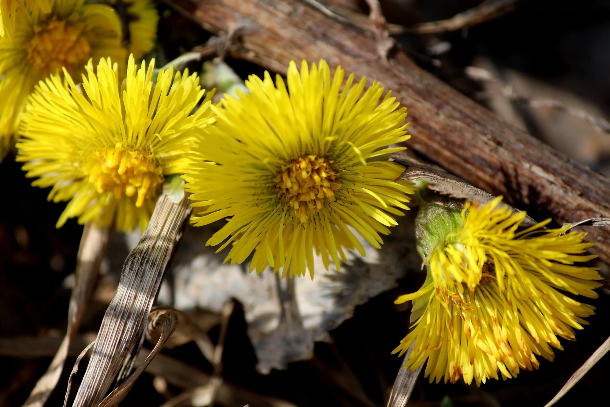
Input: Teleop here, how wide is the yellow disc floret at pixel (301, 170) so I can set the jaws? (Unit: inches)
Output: Approximately 1.1 inches.
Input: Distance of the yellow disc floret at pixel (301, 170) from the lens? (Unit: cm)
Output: The yellow disc floret at pixel (301, 170) sits about 6.9 centimeters away.
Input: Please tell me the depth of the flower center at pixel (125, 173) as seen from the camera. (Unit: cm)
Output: Close to 7.3 centimeters.
